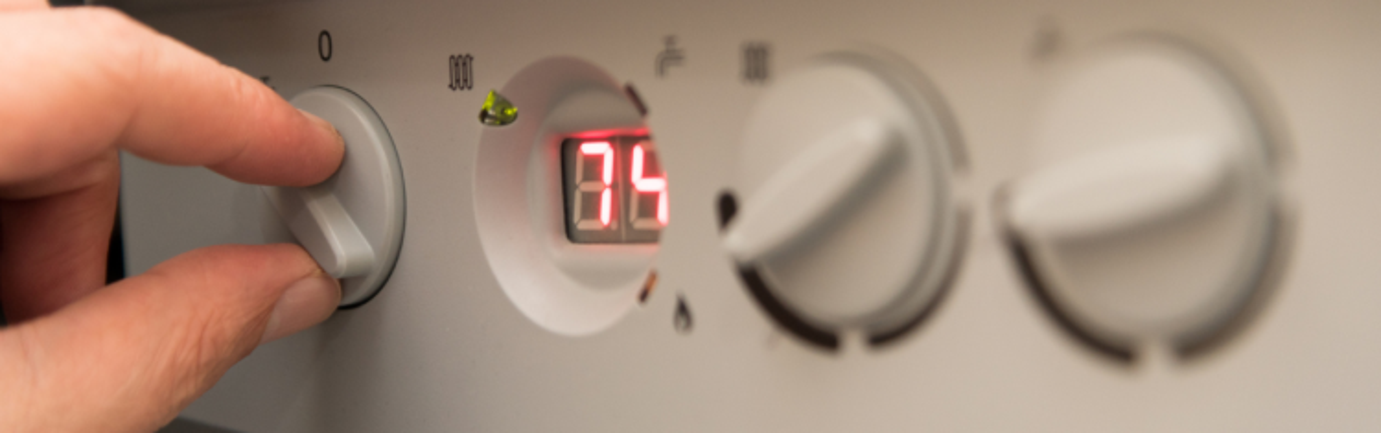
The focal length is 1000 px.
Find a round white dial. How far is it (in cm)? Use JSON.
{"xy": [846, 194], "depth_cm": 13.1}
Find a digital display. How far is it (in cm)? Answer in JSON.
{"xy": [614, 190], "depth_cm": 18.2}
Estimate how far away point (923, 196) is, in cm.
13.0
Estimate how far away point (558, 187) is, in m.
0.192
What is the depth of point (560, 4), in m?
0.165
